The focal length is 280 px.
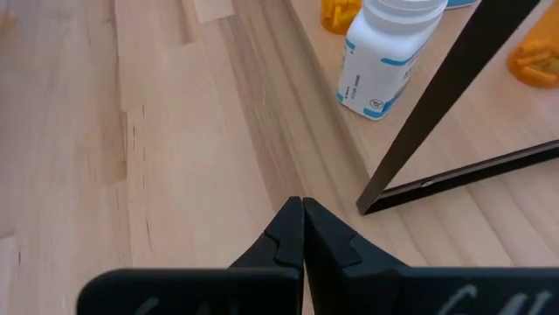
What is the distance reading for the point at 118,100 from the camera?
278mm

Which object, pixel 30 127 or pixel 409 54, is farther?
pixel 30 127

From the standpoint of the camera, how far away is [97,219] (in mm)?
227

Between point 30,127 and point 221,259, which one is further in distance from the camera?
point 30,127

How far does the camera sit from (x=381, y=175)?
5.91 inches

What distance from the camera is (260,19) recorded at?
31.1 centimetres

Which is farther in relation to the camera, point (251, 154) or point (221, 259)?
point (251, 154)

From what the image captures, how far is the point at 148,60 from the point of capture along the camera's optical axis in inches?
11.73

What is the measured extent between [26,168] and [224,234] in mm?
197

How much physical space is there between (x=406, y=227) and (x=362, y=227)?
0.032 metres

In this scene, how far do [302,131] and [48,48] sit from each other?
0.310 m

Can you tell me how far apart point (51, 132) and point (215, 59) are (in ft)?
0.561

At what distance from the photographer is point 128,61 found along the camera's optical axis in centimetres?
30.0

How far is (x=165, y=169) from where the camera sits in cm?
24.1

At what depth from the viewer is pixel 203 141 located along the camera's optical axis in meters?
0.250

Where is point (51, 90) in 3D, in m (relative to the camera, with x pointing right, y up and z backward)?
(-0.235, 0.073, -0.291)

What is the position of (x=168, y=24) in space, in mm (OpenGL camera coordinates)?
(-125, 155, -320)

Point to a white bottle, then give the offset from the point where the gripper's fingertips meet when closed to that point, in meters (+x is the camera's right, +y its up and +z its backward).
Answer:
(383, 57), offset (0.043, 0.071, -0.034)
